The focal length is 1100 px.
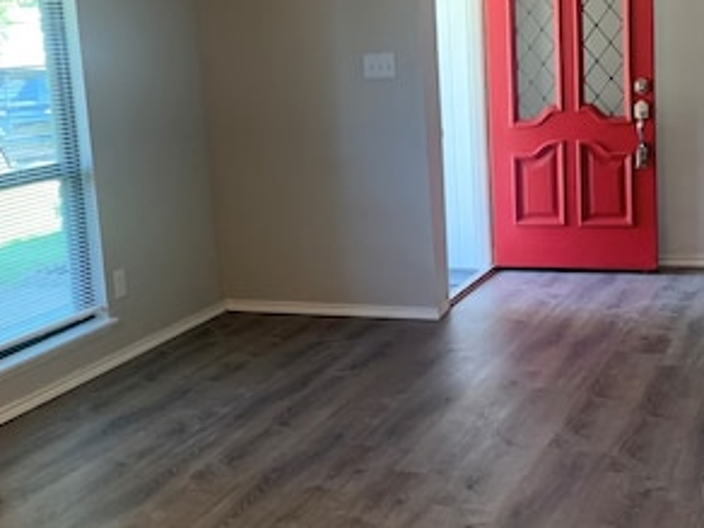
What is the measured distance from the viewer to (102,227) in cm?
476

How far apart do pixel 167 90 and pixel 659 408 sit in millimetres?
2684

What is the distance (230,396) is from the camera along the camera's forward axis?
4374 millimetres

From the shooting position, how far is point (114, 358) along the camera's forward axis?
16.0ft

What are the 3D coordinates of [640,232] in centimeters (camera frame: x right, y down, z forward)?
(155, -17, 600)

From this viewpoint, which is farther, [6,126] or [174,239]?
[174,239]

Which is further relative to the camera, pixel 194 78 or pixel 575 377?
pixel 194 78

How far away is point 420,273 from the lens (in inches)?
210

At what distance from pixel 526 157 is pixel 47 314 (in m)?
2.86

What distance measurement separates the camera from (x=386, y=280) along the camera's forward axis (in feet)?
17.7

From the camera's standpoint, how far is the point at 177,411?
13.9ft

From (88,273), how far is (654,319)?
8.44 ft

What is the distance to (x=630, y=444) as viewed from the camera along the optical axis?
3.65 metres

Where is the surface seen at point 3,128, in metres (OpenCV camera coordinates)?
(-1.37, -0.53, 4.26)

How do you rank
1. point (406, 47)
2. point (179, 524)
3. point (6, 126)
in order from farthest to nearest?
point (406, 47), point (6, 126), point (179, 524)

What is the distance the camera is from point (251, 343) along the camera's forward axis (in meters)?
5.10

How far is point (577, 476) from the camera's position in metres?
3.43

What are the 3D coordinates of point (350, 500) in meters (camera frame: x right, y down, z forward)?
(-0.01, 0.71, 3.35)

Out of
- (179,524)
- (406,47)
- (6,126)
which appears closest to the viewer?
(179,524)

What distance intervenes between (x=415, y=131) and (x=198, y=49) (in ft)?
3.88

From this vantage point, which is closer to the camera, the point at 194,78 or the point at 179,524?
the point at 179,524

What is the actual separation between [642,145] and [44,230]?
315cm

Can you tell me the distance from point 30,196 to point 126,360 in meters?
0.91
